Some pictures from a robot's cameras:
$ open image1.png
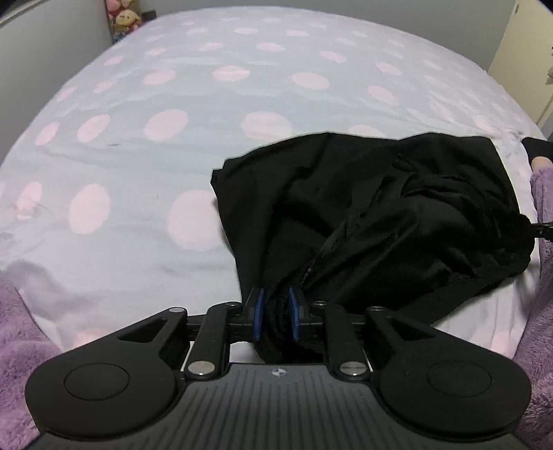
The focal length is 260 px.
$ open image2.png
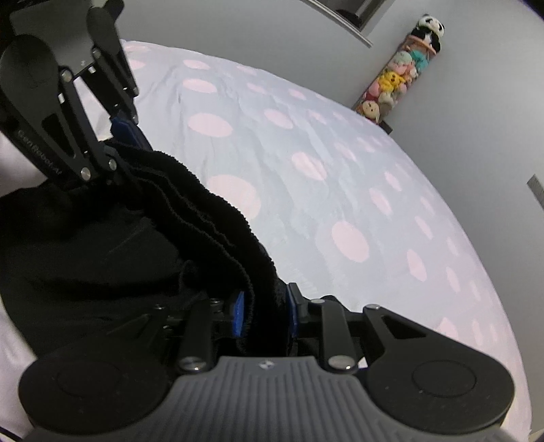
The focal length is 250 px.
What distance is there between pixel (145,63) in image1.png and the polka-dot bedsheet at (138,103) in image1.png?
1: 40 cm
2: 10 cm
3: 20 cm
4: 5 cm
3
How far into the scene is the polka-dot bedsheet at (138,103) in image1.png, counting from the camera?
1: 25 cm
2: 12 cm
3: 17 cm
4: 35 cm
4
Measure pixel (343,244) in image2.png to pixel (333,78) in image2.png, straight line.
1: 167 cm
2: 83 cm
1
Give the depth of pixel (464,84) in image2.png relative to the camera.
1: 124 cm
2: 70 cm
1
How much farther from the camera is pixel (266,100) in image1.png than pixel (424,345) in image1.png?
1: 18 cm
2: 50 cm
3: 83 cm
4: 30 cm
4
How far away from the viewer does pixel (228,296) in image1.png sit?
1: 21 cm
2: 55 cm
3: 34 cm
1
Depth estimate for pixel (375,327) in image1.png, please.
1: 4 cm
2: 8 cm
2
